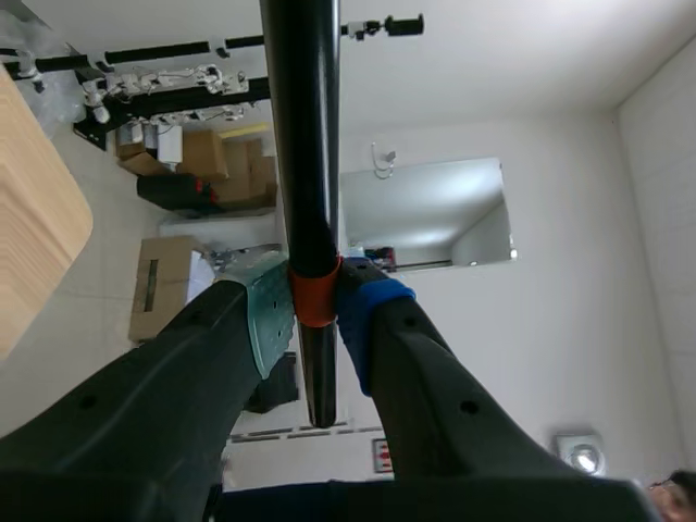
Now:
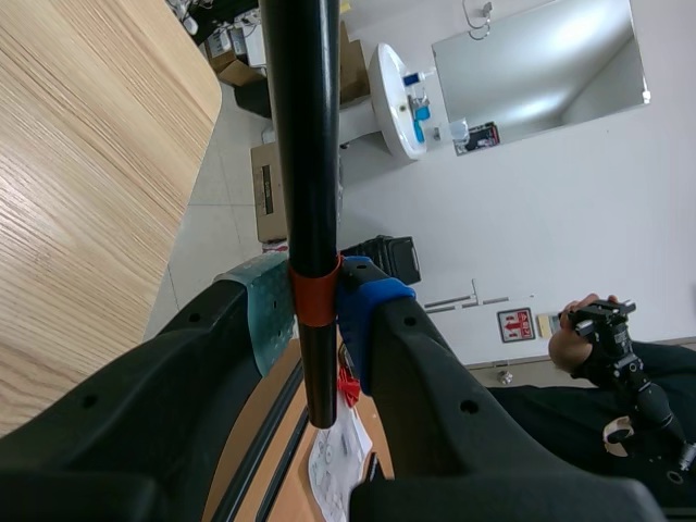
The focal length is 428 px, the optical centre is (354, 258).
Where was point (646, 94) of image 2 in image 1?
[513, 252]
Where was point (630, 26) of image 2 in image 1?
[502, 192]
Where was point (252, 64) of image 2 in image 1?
[161, 159]
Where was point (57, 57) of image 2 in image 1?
out of view
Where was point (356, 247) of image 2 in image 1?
hidden
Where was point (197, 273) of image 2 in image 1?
[38, 374]
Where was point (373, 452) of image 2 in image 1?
out of view
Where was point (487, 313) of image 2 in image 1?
[362, 440]
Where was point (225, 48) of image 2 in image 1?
[135, 140]
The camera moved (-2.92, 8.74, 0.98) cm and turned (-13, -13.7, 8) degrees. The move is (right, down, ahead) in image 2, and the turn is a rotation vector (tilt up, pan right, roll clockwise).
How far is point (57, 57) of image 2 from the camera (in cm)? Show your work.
Match in image 1: out of view, so can't triangulate
Depth ≈ 32.6 cm
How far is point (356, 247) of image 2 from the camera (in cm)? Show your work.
Match in image 1: hidden, so can't triangulate
Depth ≈ 218.3 cm
